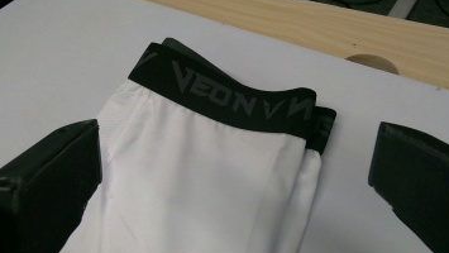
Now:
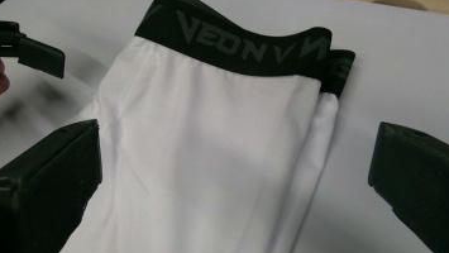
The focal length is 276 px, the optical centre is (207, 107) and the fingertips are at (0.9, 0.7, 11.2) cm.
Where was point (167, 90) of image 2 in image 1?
[159, 137]
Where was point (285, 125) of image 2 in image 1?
[273, 181]
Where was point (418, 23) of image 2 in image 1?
[390, 86]
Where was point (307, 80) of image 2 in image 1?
[294, 139]
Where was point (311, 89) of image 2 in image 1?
[297, 147]
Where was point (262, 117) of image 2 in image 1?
[251, 170]
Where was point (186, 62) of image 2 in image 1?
[179, 111]
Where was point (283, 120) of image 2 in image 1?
[271, 176]
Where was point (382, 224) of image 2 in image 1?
out of view
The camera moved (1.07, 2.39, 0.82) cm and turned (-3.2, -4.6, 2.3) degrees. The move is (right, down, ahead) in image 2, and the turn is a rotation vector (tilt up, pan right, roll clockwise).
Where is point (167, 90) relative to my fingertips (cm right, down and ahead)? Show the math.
Match in image 1: (159, 137)
Lens distortion: small
Without the rotation = (159, 137) rotated by (3.2, 4.6, -2.3) degrees = (183, 123)
Disparity in y = 123 - 90 = 33 px
Pixels from centre = 123 - 107 = 16 px
Depth = (focal length * move down - pixels from centre * move ahead) / disparity = (276 * 2.39 - 16 * 0.82) / 33 = (659.64 - 13.12) / 33 = 646.52 / 33 = 19.6 cm
Right of the camera = (x - centre x) * depth / focal length = (167 - 207) * 19.6 / 276 = -2.8 cm
Down from the camera = (y - centre y) * depth / focal length = (90 - 107) * 19.6 / 276 = -1.2 cm
Offset = (right, down, depth) - fingertips = (-2.8, -1.2, 19.6) - (0.9, 0.7, 11.2) = (-3.7, -1.9, 8.4) cm
Between the fingers? no
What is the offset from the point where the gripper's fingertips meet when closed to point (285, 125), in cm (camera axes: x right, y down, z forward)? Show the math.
Match in image 1: (273, 181)
Lens distortion: small
Without the rotation = (273, 181) rotated by (3.2, 4.6, -2.3) degrees = (299, 163)
Disparity in y = 163 - 125 = 38 px
Pixels from centre = 163 - 107 = 56 px
Depth = (focal length * move down - pixels from centre * move ahead) / disparity = (276 * 2.39 - 56 * 0.82) / 38 = (659.64 - 45.92) / 38 = 613.72 / 38 = 16.2 cm
Right of the camera = (x - centre x) * depth / focal length = (285 - 207) * 16.2 / 276 = 4.6 cm
Down from the camera = (y - centre y) * depth / focal length = (125 - 107) * 16.2 / 276 = 1.1 cm
Offset = (right, down, depth) - fingertips = (4.6, 1.1, 16.2) - (0.9, 0.7, 11.2) = (3.7, 0.4, 5.0) cm
Between the fingers? no
